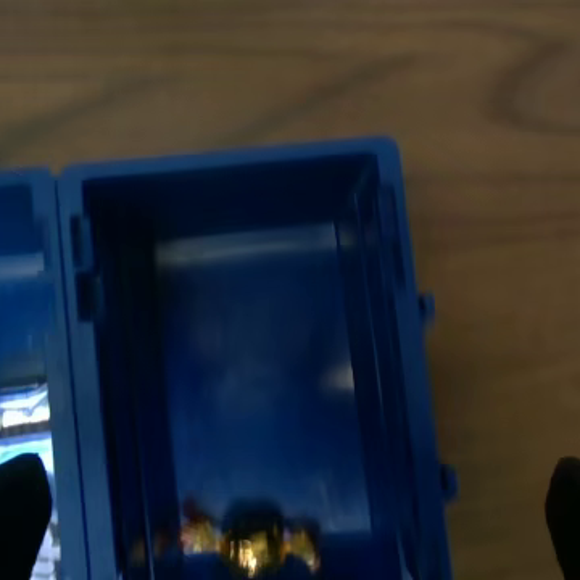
Question: How much more must the gripper move forward for its fingers to be level with the blue three-compartment tray at (186, 287)? Measure in millimetres. Format: JSON
Answer: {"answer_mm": 128}

Question: Should you shift left or right to be lined up with the blue three-compartment tray at (186, 287)? Format: JSON
Answer: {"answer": "left"}

